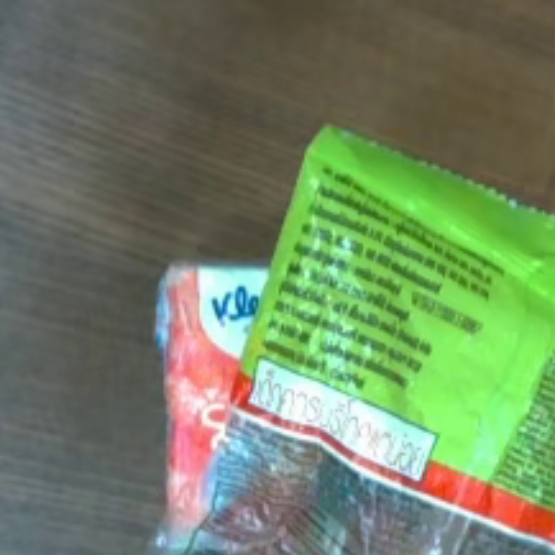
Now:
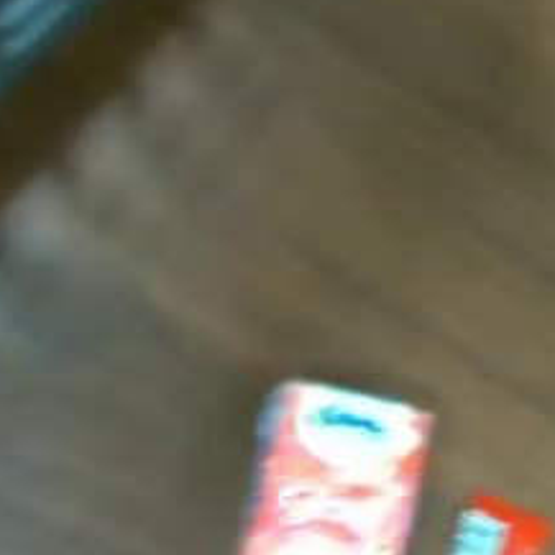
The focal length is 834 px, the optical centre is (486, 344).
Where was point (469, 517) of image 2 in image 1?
hidden
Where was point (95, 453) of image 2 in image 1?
out of view
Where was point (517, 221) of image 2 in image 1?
out of view
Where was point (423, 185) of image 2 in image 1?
out of view
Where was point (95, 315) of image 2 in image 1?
out of view
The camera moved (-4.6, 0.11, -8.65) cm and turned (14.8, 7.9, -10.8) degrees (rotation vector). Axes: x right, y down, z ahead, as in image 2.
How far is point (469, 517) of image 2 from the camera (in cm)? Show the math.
Same point in image 1: hidden, so can't triangulate
Estimated depth ≈ 33.3 cm
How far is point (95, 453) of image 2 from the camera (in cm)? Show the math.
Same point in image 1: out of view, so can't triangulate
Estimated depth ≈ 28.7 cm
